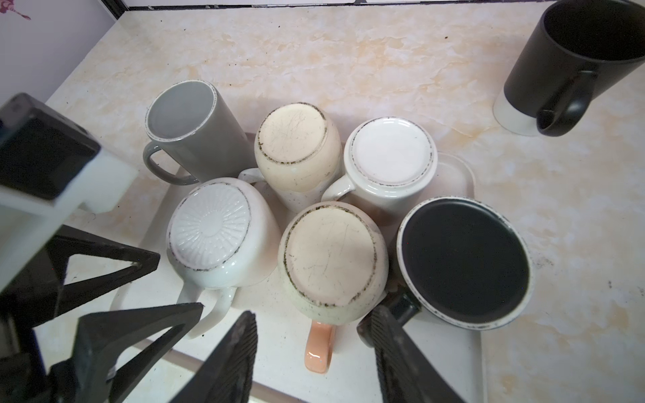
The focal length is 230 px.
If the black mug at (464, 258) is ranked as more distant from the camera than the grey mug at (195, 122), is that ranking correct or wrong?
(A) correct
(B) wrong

(B) wrong

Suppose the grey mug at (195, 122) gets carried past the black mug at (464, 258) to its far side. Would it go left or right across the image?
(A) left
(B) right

(B) right

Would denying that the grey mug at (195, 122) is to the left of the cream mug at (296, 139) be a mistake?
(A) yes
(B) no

(A) yes

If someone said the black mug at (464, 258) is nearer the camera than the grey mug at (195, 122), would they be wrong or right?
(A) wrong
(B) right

(B) right

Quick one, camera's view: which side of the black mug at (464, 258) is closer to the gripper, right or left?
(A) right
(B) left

(B) left

